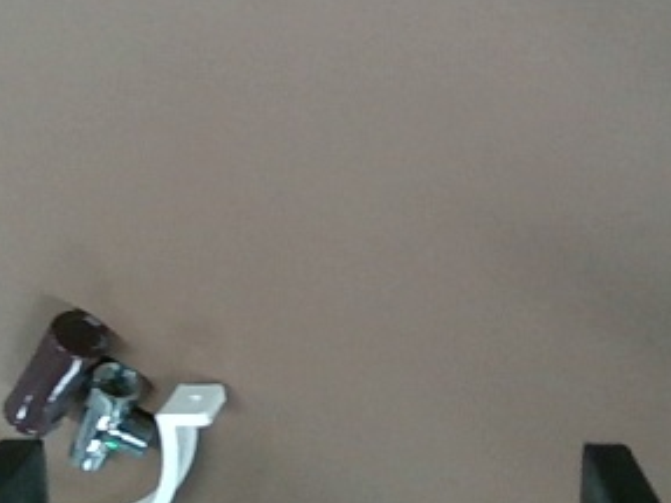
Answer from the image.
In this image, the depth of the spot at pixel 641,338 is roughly 39.9 centimetres.
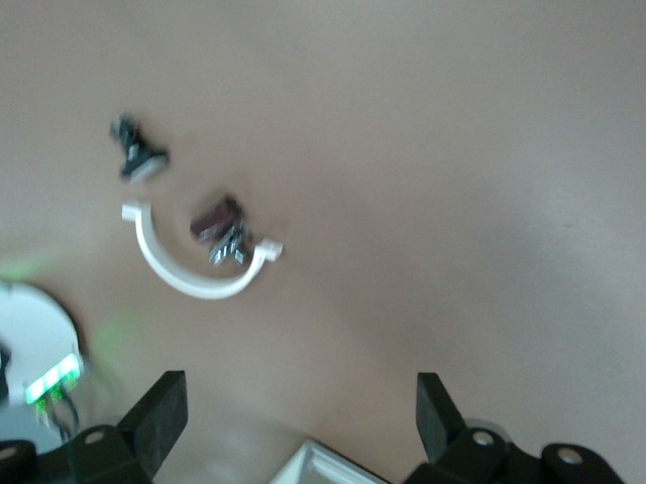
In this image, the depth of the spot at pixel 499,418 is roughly 50.9 centimetres.
